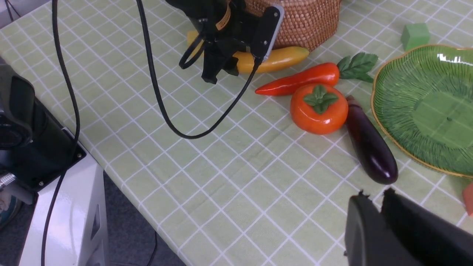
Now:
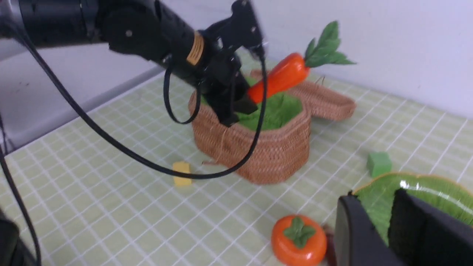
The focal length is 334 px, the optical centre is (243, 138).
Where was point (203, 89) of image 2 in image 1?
moved
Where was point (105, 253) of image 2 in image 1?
[126, 117]
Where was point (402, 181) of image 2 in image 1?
[439, 55]
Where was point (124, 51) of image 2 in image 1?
moved
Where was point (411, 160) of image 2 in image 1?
[452, 33]
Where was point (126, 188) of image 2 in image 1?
[140, 57]
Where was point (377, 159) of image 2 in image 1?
[414, 30]
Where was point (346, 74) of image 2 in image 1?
out of view
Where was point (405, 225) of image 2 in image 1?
on the gripper
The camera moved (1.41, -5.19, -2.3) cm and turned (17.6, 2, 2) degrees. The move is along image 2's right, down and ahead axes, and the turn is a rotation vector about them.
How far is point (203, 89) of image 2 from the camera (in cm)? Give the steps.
Same point in image 1: it moved, so can't triangulate
Estimated depth ≈ 43.5 cm
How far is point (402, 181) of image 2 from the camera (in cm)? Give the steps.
Same point in image 1: (439, 55)
Lens distortion: small
Corrected for the turn = (439, 55) rotated by (-17.6, -2, -2) degrees = (417, 154)
Shift in y = 154 − 181 = -27 px
Pixels from centre = 154 − 138 = 16 px
Depth = (focal length × move down − pixels from centre × move ahead) ÷ shift = (334 × (-5.19) − 16 × (-2.3)) ÷ (-27) = (-1733.46 − (-36.8)) ÷ (-27) = -1696.66 ÷ (-27) = 62.8 cm
